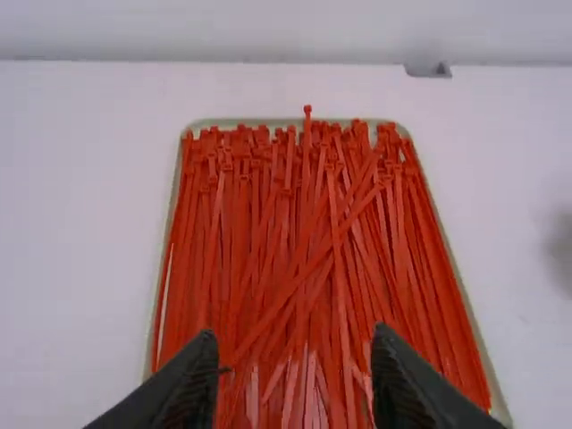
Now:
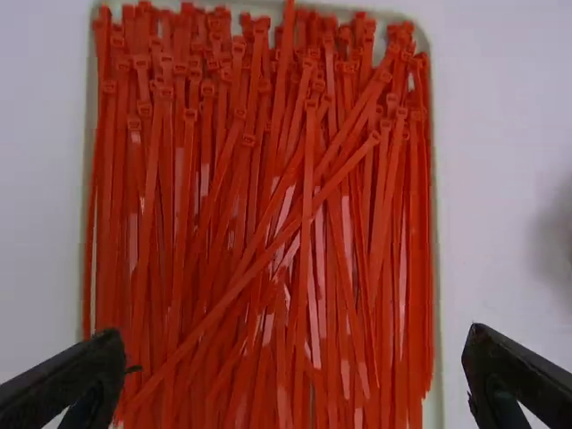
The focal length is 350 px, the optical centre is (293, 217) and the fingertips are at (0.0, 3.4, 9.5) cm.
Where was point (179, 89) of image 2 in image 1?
[236, 167]
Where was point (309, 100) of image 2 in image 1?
[327, 164]
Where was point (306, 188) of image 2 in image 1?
[332, 218]
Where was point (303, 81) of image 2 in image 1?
[321, 155]
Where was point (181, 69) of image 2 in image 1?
[238, 156]
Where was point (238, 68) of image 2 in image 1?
[275, 152]
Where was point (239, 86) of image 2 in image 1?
[277, 162]
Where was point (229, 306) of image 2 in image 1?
[277, 314]
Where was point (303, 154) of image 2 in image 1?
[327, 197]
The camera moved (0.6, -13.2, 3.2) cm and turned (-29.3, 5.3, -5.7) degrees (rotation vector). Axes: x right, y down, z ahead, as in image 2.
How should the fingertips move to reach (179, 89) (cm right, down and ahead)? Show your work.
In image 1: (236, 167)
Lens distortion: small
Corrected for the turn = (236, 167) rotated by (29.3, -5.3, 5.7) degrees = (200, -65)
Disparity in y = -65 − 89 = -154 px
Pixels from centre = -65 − 217 = -282 px
Depth = (focal length × move down − pixels from centre × move ahead) / disparity = (350 × (-13.2) − (-282) × 3.2) / (-154) = (-4620 − (-902.4)) / (-154) = -3717.6 / (-154) = 24.1 cm
Right of the camera = (x − centre x) × depth / focal length = (179 − 293) × 24.1 / 350 = -7.8 cm
Down from the camera = (y − centre y) × depth / focal length = (89 − 217) × 24.1 / 350 = -8.8 cm
From the fingertips = (right, down, depth) − fingertips = (-7.8, -8.8, 24.1) − (0.0, 3.4, 9.5) = (-7.8, -12.2, 14.6) cm
Would the fingertips close on that exact spot? no
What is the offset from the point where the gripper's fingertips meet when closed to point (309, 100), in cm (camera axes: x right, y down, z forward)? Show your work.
In image 1: (327, 164)
Lens distortion: small
Corrected for the turn = (327, 164) rotated by (29.3, -5.3, 5.7) degrees = (315, -51)
Disparity in y = -51 − 100 = -151 px
Pixels from centre = -51 − 217 = -268 px
Depth = (focal length × move down − pixels from centre × move ahead) / disparity = (350 × (-13.2) − (-268) × 3.2) / (-151) = (-4620 − (-857.6)) / (-151) = -3762.4 / (-151) = 24.9 cm
Right of the camera = (x − centre x) × depth / focal length = (309 − 293) × 24.9 / 350 = 1.1 cm
Down from the camera = (y − centre y) × depth / focal length = (100 − 217) × 24.9 / 350 = -8.3 cm
From the fingertips = (right, down, depth) − fingertips = (1.1, -8.3, 24.9) − (0.0, 3.4, 9.5) = (1.1, -11.7, 15.4) cm
Would the fingertips close on that exact spot? no
